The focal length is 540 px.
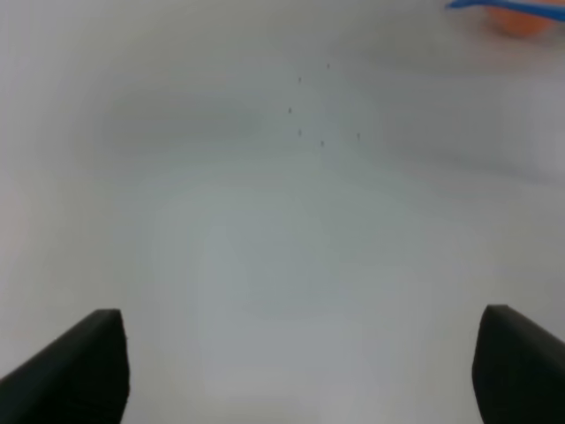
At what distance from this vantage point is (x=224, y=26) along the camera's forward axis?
526mm

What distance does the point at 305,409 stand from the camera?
0.408 metres

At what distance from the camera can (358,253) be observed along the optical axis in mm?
444

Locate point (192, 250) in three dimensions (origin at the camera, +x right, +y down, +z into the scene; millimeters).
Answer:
(-73, 34, 445)

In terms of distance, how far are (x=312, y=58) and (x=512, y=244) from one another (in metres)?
0.242

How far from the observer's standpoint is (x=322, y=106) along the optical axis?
48.8cm

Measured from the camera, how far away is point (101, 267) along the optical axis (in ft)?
1.449

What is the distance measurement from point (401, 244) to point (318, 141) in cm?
11.5

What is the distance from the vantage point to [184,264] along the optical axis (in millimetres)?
441

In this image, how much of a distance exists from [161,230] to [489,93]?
317 millimetres

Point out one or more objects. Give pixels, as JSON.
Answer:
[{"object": "bag", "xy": [507, 13]}]

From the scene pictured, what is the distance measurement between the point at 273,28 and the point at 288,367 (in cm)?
31.5

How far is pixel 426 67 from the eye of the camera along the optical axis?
1.639 feet

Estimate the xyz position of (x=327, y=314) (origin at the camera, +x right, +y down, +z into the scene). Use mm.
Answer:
(37, 84, 429)

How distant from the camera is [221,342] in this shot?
1.386 feet
